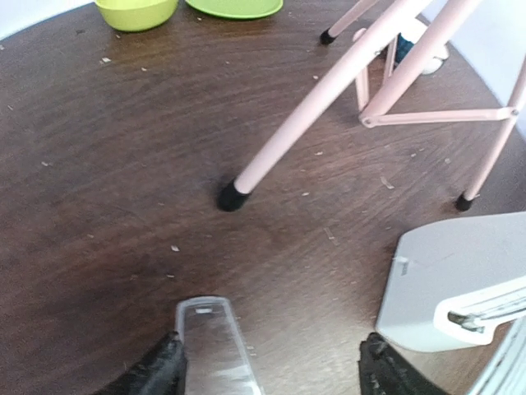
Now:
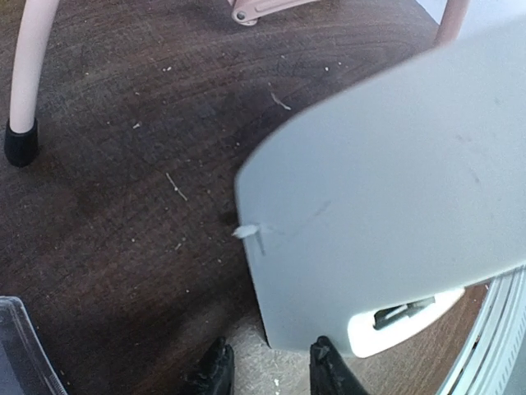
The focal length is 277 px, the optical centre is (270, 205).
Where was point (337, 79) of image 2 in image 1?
[420, 163]
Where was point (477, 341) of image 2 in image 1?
[500, 361]
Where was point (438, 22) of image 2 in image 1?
[494, 91]
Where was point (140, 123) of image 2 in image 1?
[307, 193]
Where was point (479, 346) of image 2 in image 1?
[502, 364]
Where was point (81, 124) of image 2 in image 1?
[268, 188]
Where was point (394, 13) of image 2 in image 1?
[459, 91]
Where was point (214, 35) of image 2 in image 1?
[343, 127]
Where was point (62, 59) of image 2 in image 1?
[242, 133]
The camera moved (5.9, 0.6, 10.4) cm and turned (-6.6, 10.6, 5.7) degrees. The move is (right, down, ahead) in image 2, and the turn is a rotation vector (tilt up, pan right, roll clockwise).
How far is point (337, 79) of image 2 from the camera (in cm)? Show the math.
In image 1: (420, 163)
Lens distortion: too large to triangulate
Depth ≈ 21.5 cm
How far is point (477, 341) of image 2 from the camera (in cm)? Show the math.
In image 1: (500, 361)
Lens distortion: too large to triangulate
Depth ≈ 19.7 cm
